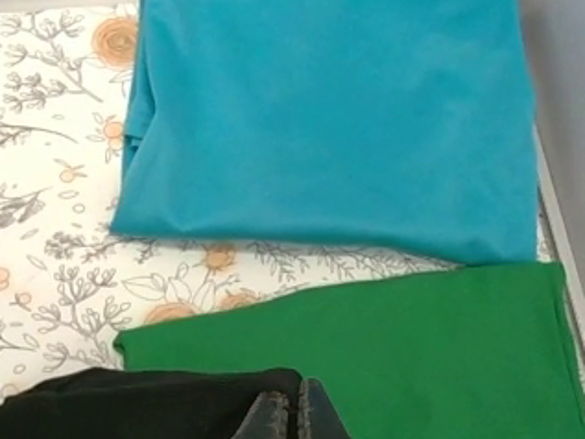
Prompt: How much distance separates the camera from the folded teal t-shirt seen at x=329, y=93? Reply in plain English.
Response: 18.2 inches from the camera.

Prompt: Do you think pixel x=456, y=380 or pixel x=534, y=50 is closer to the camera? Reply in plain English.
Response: Looks like pixel x=456, y=380.

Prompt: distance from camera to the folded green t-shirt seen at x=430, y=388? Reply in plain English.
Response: About 16.0 inches from the camera.

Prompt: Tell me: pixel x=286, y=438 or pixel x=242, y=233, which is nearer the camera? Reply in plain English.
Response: Pixel x=286, y=438, it seems.

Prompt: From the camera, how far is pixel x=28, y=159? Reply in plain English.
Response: Depth: 17.9 inches.

